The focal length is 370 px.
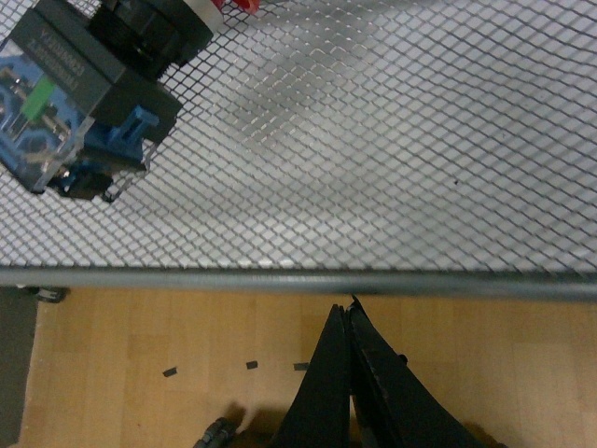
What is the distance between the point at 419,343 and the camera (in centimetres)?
82.1

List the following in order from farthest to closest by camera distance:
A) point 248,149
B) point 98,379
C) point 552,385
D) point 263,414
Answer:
point 98,379
point 263,414
point 552,385
point 248,149

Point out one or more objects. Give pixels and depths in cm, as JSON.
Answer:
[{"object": "button", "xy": [90, 79], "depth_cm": 9.7}]

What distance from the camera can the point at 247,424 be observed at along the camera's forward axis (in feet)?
3.01

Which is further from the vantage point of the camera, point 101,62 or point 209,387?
point 209,387

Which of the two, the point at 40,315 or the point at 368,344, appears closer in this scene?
the point at 368,344

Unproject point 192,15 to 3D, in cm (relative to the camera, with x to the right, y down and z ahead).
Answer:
(-3.0, -6.1, 10.5)

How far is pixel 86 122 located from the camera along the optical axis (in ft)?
0.32

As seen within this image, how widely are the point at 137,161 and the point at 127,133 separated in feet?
0.04

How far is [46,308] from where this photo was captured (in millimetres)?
1153

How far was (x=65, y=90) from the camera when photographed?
0.10 m

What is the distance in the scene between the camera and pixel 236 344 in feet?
3.20

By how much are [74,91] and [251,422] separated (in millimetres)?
970

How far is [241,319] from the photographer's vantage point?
98.7 centimetres

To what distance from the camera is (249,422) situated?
3.009 feet

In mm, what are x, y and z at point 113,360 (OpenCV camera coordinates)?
(-534, 380, 1061)

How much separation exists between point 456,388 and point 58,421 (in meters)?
1.09
